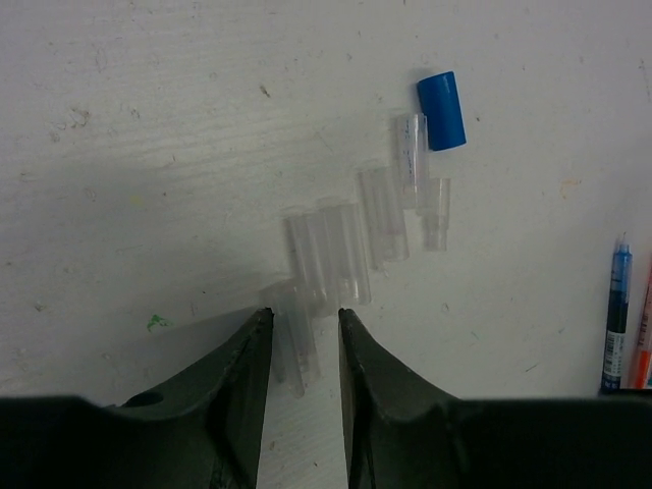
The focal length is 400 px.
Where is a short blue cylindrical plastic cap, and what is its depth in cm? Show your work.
Location: (438, 91)
Endpoints: (434, 75), (449, 148)
Span in pixels = √((449 − 434)² + (148 − 75)²) = 75 px
Real span ≈ 3.1 cm
Depth = focal length × real span / span in pixels = 400 × 3.1 / 75 = 16.5 cm
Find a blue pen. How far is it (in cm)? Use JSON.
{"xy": [621, 267], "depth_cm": 25.8}
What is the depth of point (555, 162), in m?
0.221
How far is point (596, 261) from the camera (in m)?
0.251
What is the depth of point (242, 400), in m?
0.085
